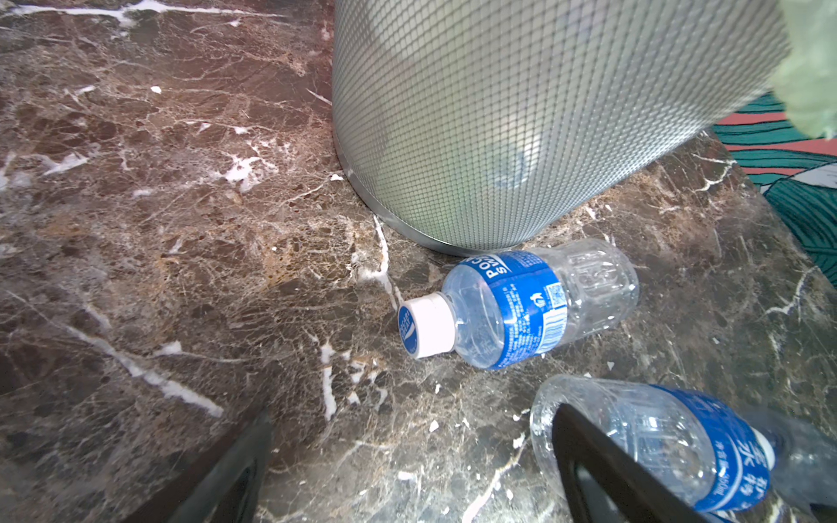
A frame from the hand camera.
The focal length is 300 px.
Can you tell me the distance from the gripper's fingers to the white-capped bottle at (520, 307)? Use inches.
3.5
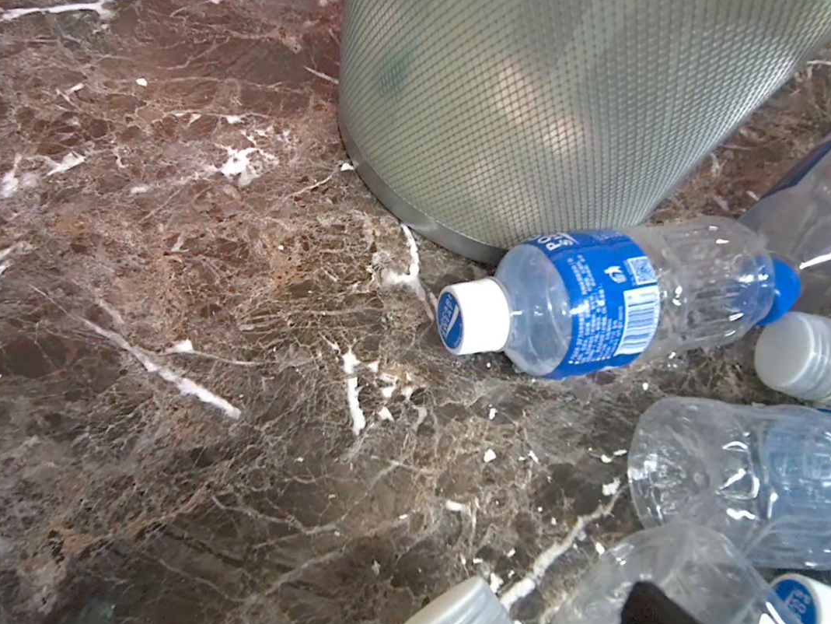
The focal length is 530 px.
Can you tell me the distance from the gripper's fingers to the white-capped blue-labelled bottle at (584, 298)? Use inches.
6.6
